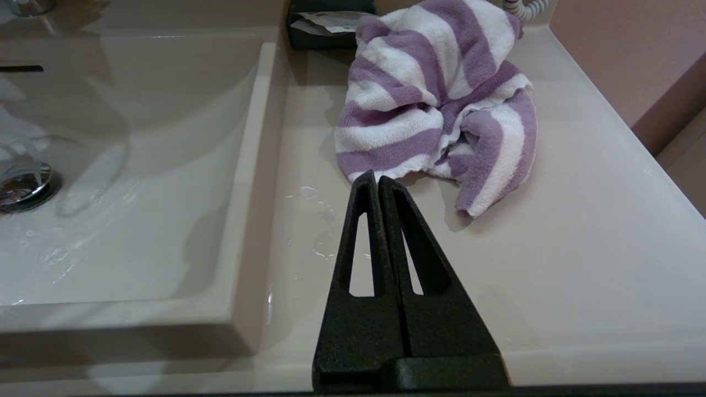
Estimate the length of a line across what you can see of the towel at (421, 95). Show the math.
True size ~ 16.5 cm
Edge pixels: (348, 80), (535, 120)
Size in pixels = sqrt((535 - 348)**2 + (120 - 80)**2) = 191 px
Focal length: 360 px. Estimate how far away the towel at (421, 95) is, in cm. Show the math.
Depth = focal length * true size / size in pixels = 360 * 16.5 / 191 = 31.1 cm
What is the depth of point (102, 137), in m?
0.428
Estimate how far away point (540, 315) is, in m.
0.241
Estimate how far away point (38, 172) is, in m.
0.401
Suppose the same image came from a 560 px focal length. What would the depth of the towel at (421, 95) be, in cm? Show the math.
Depth = focal length * true size / size in pixels = 560 * 16.5 / 191 = 48.4 cm
